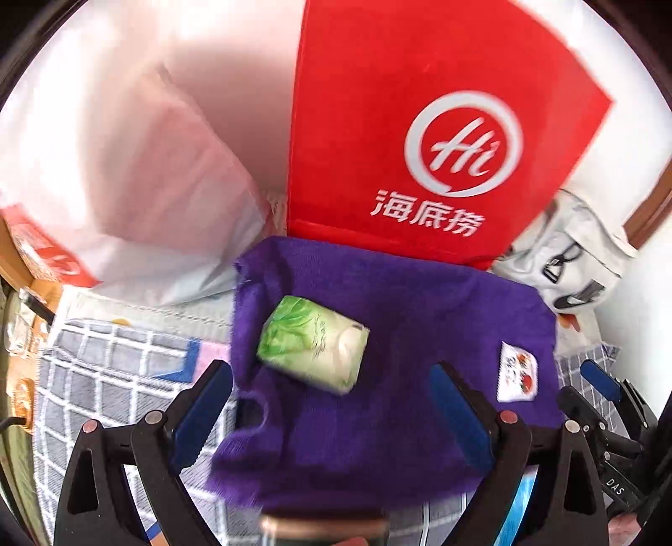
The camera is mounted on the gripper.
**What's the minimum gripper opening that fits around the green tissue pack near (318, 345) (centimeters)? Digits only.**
7.6

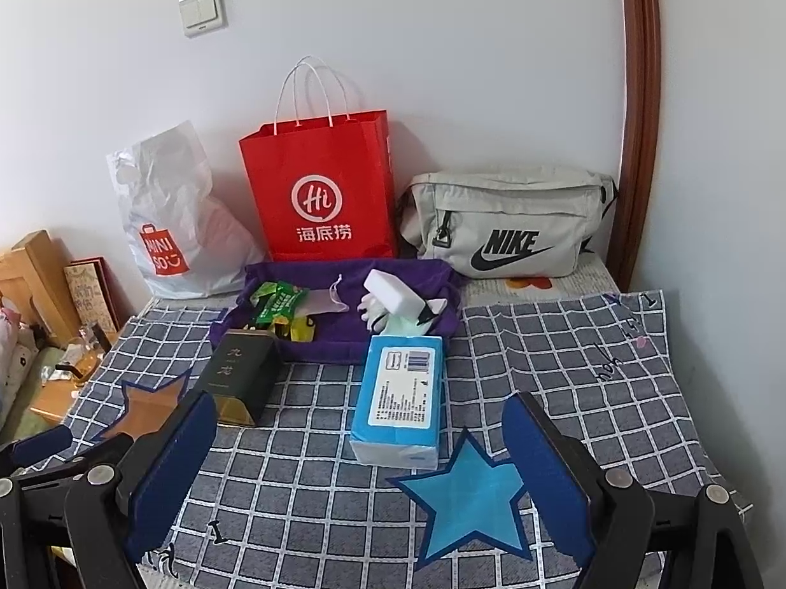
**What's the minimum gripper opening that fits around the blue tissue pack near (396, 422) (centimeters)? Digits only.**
9.0

